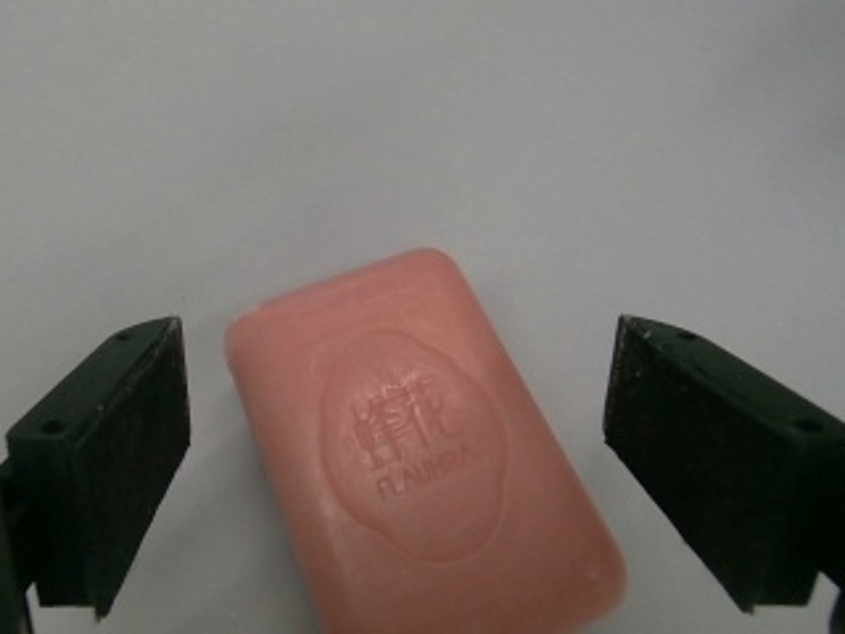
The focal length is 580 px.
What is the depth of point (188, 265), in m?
0.154
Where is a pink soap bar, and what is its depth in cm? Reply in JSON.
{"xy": [452, 540], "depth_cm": 9.8}
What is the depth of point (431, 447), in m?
0.104
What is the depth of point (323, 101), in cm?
17.9
